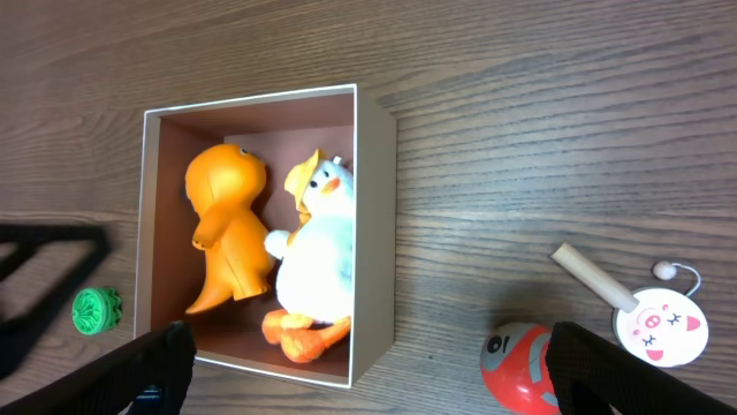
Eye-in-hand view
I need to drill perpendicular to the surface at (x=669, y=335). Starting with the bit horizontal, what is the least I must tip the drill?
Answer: 85°
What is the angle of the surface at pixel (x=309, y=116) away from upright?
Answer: 1°
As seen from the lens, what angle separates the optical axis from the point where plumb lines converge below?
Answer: 21°
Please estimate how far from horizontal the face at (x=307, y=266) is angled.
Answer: 13°
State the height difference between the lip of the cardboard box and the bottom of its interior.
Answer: 9 cm
